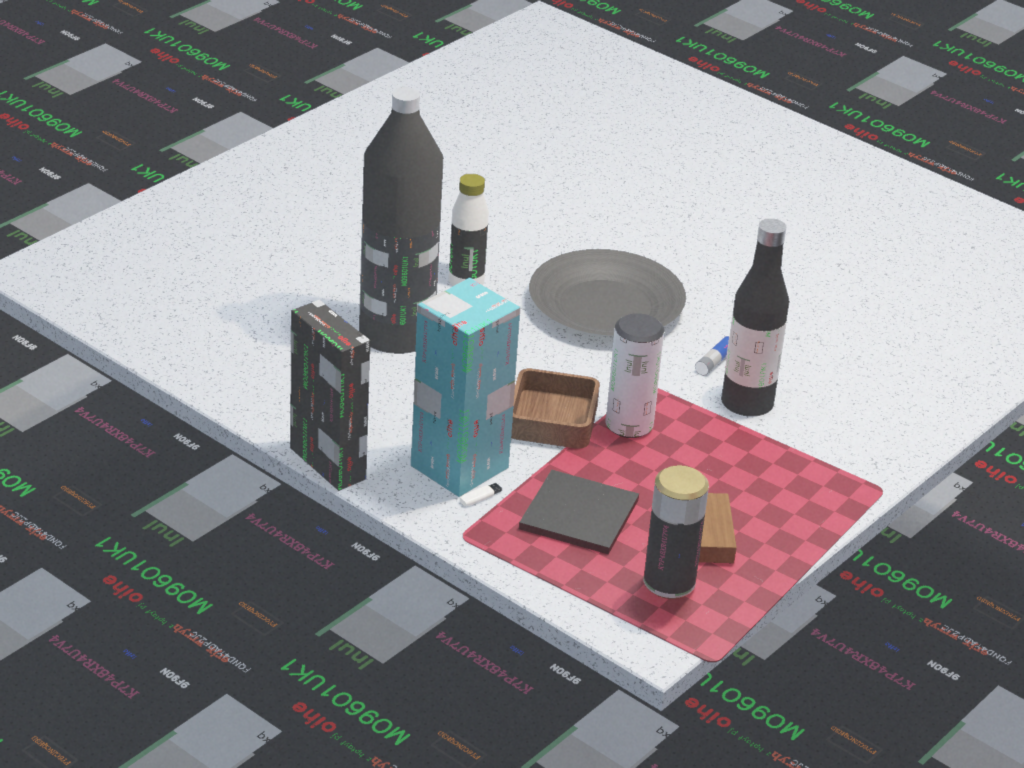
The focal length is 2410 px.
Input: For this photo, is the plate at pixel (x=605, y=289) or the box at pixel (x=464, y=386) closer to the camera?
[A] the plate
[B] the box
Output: B
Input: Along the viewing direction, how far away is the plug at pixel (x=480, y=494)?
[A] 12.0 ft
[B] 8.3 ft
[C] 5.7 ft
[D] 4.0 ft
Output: B
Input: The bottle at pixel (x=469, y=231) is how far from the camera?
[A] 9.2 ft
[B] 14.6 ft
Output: A
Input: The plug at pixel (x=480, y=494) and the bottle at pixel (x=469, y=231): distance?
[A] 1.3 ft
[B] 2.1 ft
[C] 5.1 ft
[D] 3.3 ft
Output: A
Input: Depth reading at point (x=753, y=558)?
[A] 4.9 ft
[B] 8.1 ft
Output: B
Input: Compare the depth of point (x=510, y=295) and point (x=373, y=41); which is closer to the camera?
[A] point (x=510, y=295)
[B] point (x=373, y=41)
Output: A
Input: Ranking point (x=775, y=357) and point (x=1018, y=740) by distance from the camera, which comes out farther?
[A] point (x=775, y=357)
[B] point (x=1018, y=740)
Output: B
